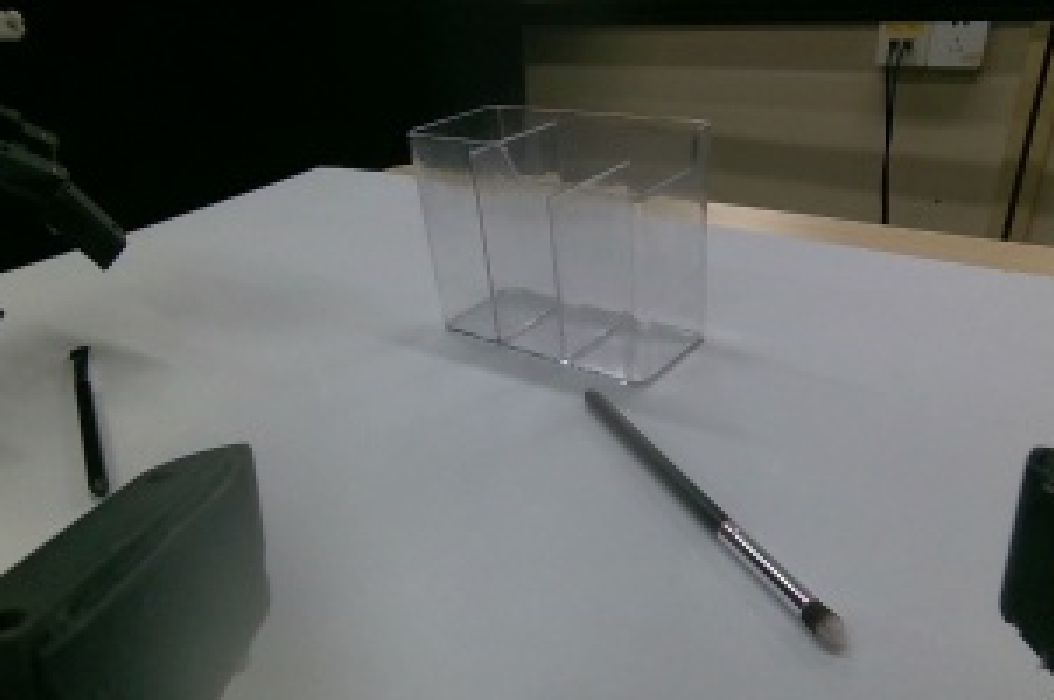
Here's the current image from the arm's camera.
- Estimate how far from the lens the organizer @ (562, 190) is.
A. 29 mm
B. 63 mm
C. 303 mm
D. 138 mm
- C.
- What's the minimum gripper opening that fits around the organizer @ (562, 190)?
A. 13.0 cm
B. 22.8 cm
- A.
